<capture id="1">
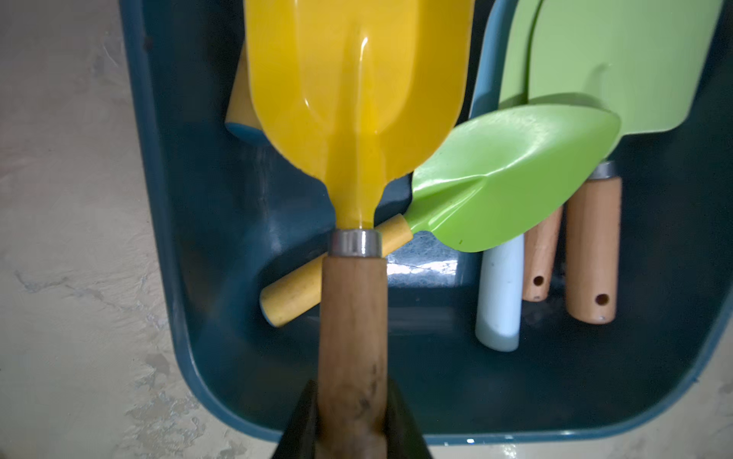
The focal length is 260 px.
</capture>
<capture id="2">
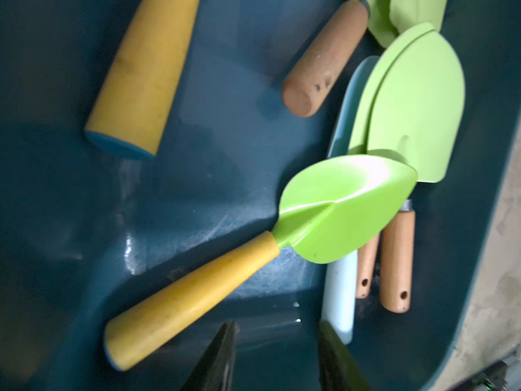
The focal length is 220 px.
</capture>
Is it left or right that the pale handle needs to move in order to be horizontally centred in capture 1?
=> left
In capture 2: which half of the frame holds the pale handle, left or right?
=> left
